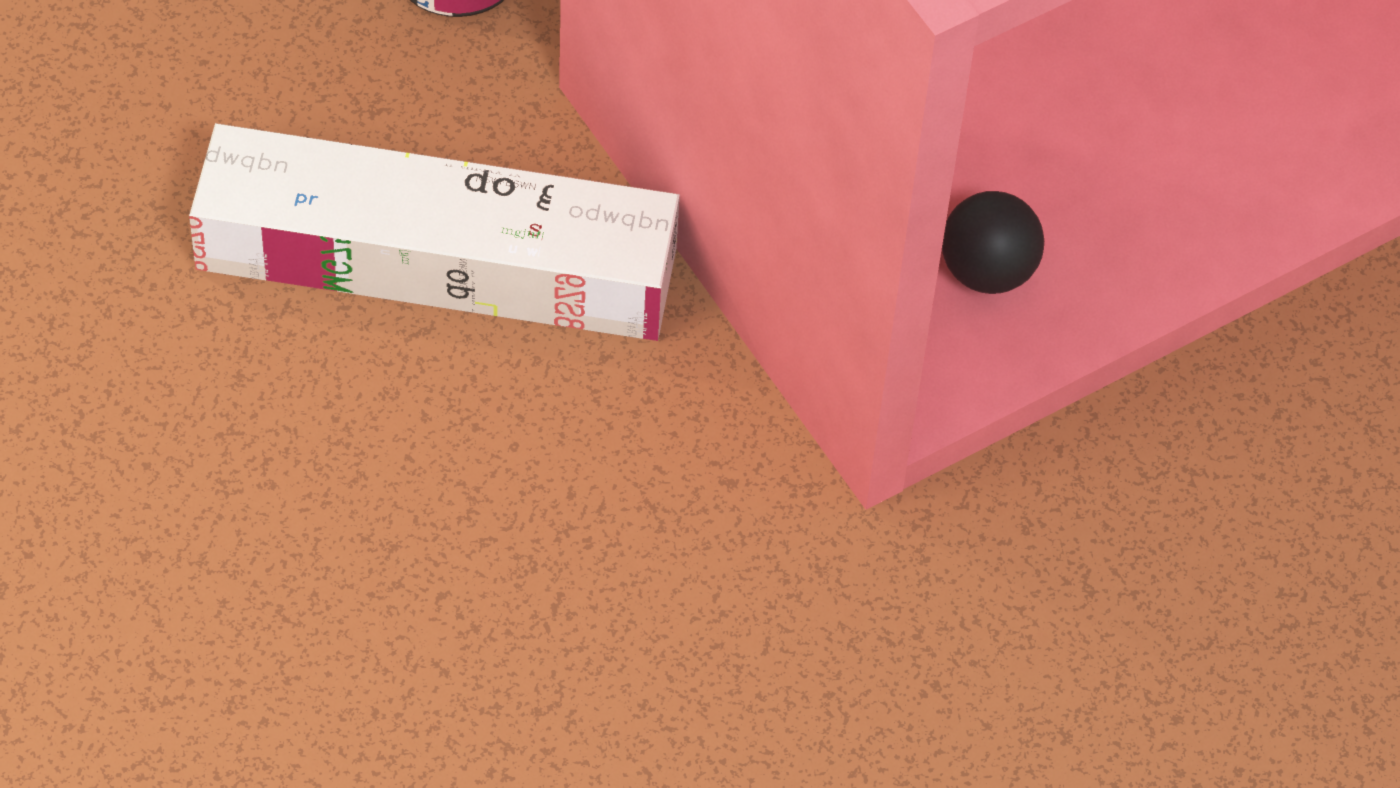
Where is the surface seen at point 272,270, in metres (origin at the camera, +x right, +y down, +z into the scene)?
(-0.167, -0.048, 1.552)

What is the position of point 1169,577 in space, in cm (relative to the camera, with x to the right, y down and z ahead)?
(17.8, 6.9, 150.3)

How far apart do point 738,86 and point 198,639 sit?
28.6 centimetres

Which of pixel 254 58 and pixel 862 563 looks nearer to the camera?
pixel 862 563

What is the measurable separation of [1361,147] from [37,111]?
532mm

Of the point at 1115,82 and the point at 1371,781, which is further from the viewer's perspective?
the point at 1115,82

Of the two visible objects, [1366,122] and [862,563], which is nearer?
[862,563]

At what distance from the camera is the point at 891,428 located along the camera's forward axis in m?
1.472

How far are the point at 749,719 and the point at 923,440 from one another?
131 millimetres

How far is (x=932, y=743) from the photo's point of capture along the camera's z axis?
4.794 feet

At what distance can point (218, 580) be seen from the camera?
1.486m

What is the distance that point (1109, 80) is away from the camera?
1.609 m

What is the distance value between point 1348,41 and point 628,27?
0.312 meters

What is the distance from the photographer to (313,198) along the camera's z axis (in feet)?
5.036

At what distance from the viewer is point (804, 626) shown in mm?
1486

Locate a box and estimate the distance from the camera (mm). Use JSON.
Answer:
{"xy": [435, 231], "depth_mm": 1529}

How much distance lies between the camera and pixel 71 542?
149.2 centimetres

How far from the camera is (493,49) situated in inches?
64.00
